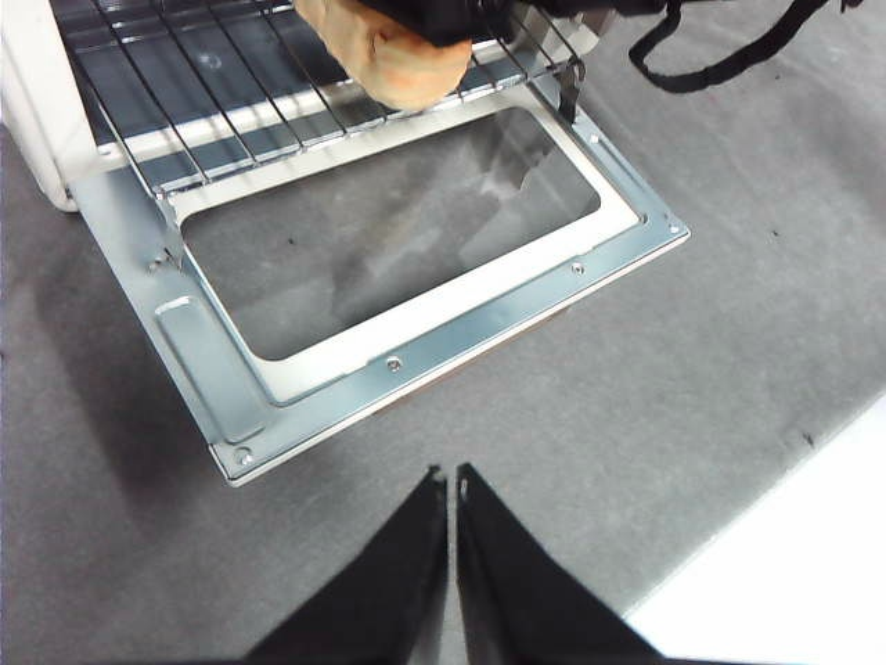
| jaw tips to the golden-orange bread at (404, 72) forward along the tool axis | 187mm |
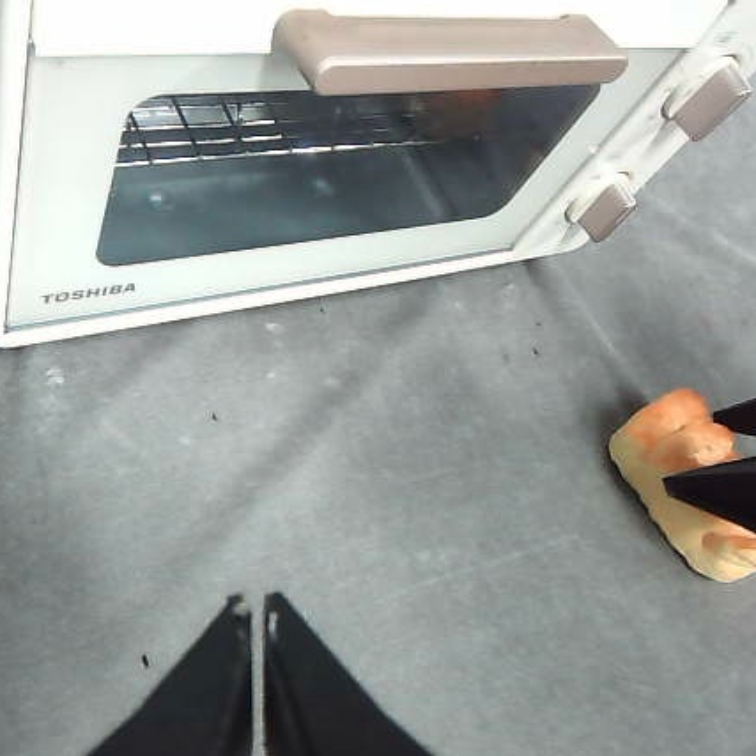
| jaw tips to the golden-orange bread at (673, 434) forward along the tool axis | 281mm |
